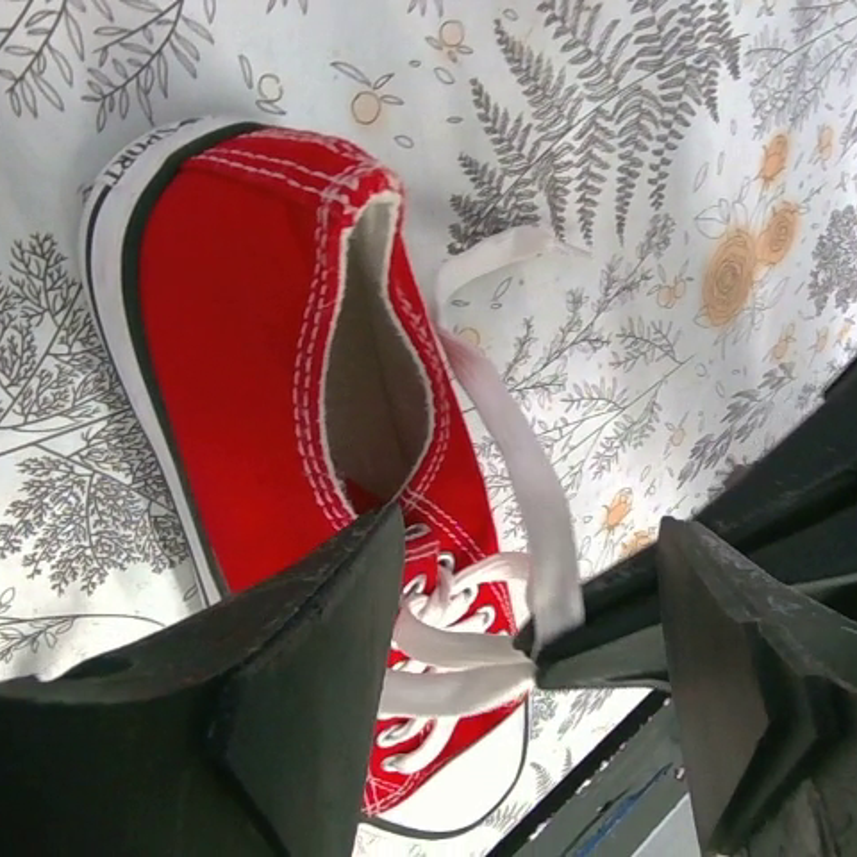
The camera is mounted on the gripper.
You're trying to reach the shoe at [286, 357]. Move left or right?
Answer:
Left.
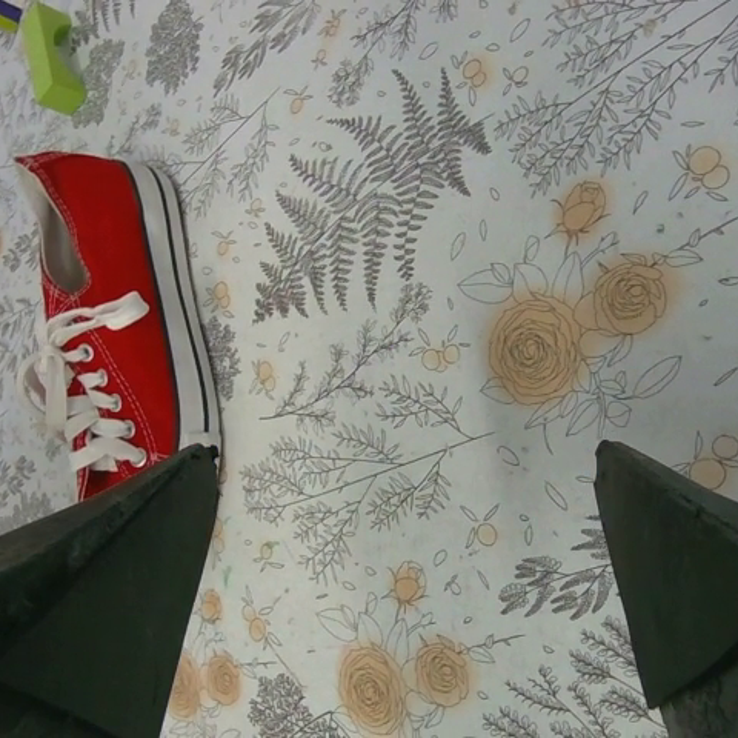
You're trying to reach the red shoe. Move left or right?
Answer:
Left.
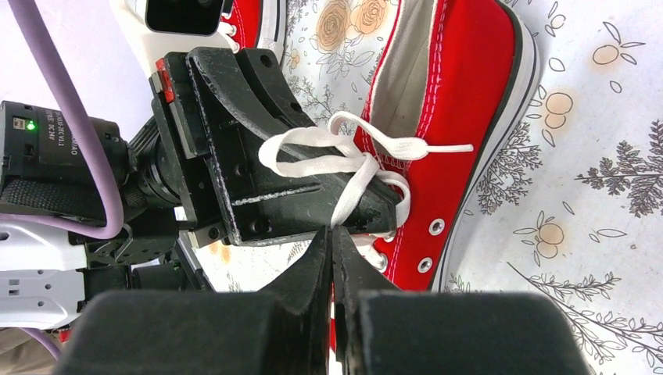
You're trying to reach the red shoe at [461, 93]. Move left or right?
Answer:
Right.
